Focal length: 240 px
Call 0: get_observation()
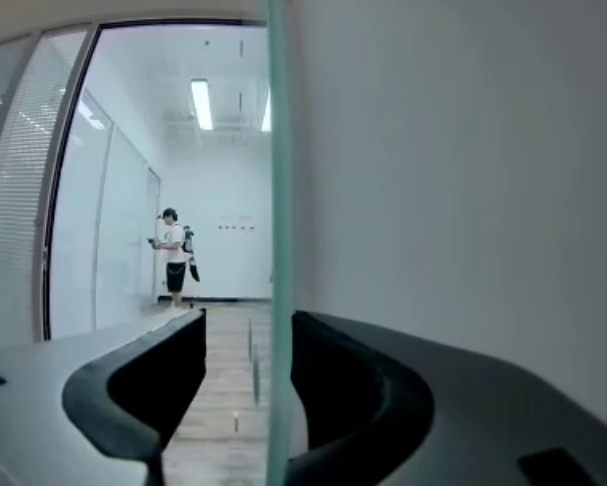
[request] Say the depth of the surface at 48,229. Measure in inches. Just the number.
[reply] 27.6
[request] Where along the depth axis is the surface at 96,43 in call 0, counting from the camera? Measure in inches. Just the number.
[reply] 28.9
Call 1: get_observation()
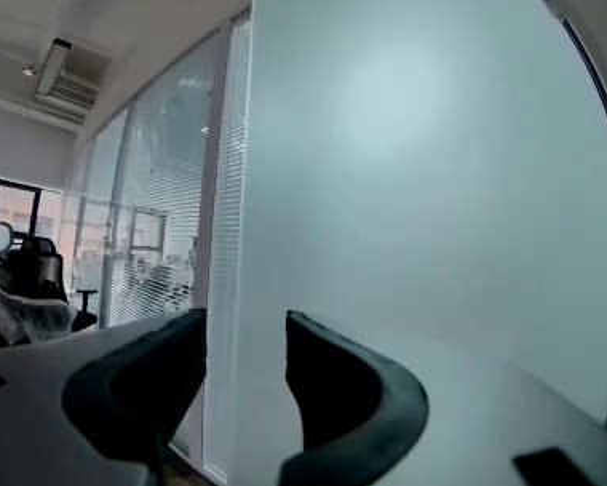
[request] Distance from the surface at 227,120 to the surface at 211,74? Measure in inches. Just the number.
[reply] 14.8
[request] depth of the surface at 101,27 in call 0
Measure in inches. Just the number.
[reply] 28.1
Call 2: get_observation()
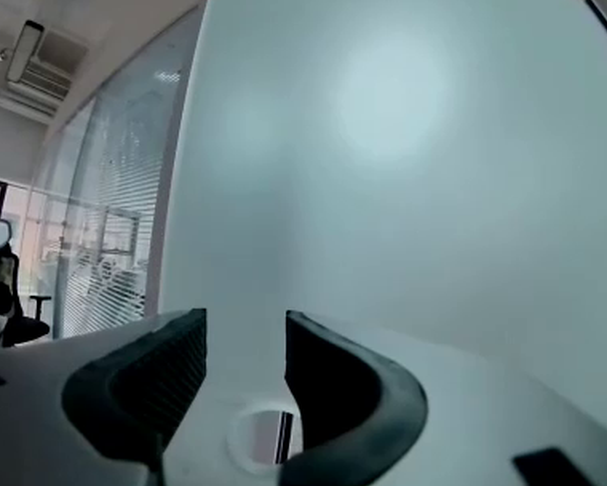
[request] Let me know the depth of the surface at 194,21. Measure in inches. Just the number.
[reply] 30.6
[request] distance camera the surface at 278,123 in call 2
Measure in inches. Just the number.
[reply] 22.8
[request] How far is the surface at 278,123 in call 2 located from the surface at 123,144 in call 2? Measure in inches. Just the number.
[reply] 35.2
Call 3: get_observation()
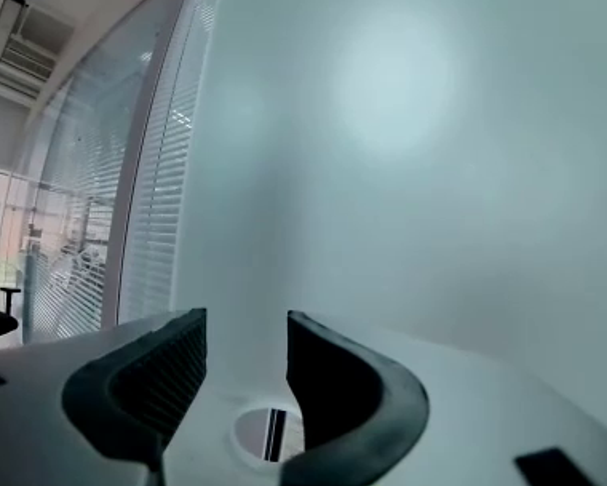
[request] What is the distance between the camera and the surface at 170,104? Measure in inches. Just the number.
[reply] 20.2
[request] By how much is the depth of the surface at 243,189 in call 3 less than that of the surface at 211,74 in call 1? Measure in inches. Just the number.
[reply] 23.7
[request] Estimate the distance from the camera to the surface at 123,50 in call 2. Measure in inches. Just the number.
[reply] 44.1
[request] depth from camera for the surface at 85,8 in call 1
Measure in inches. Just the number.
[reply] 47.0
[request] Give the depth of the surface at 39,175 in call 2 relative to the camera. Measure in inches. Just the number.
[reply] 76.0
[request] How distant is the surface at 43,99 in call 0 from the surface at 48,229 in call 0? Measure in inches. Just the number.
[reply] 27.7
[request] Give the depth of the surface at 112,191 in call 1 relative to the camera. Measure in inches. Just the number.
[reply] 60.2
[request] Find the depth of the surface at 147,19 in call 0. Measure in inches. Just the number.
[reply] 30.8
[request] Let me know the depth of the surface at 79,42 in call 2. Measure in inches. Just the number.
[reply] 60.9
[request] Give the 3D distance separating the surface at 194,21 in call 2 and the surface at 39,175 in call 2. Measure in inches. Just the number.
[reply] 127.1
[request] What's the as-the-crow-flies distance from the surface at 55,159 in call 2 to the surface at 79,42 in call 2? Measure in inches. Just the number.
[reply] 69.5
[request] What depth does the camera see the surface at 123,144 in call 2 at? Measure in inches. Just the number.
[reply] 35.5
